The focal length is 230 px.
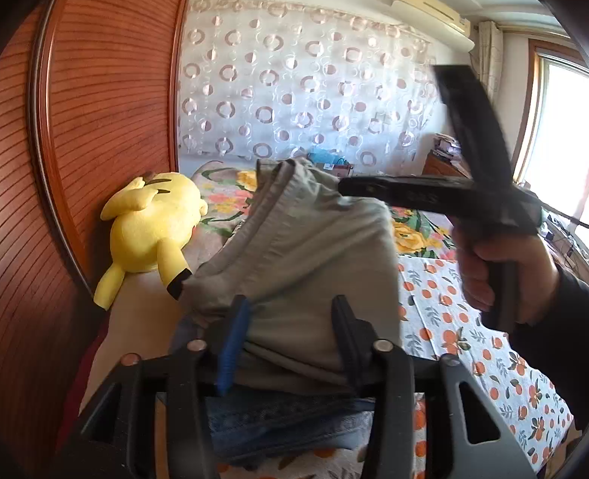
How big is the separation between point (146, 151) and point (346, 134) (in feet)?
5.257

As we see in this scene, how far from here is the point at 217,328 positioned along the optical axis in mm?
87

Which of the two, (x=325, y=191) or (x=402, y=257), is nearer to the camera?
(x=325, y=191)

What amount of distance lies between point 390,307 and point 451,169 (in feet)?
6.923

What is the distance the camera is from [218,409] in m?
0.095

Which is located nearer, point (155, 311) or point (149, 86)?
point (155, 311)

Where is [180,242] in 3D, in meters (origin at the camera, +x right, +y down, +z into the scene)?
(-0.275, 0.007, 0.518)

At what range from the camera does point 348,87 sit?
155.7 cm

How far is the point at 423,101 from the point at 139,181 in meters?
2.203

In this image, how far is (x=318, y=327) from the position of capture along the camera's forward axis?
11.7 centimetres

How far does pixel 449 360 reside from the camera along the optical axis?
0.203 feet

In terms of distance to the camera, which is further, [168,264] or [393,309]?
[168,264]

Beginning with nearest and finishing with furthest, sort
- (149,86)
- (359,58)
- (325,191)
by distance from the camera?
1. (325,191)
2. (149,86)
3. (359,58)

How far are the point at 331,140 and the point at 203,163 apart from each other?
1.112 meters

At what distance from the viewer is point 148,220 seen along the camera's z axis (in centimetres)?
45.7

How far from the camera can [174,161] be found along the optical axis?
948mm

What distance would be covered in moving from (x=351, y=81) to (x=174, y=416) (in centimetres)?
204.4

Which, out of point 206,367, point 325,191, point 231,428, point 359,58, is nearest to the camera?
point 206,367

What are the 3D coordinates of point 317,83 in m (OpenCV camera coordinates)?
(0.186, -1.229, 1.534)

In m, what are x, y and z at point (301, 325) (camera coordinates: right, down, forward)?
(0.004, 0.046, 0.120)

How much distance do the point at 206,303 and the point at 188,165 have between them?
203.1cm

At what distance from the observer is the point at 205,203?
780mm

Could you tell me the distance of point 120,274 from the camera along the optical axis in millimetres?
451
